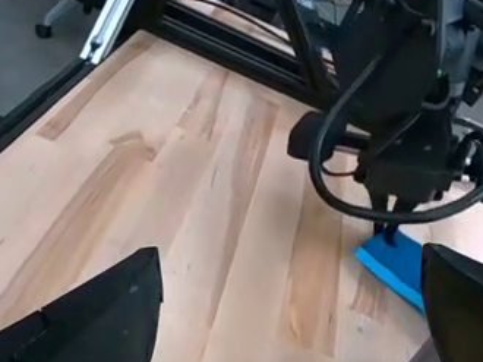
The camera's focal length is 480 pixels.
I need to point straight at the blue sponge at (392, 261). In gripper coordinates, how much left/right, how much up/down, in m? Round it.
To center the blue sponge at (392, 261) on the tool axis, the gripper moves 0.11 metres to the right and 0.14 metres down.

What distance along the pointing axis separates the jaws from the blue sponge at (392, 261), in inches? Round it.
It's 10 inches.

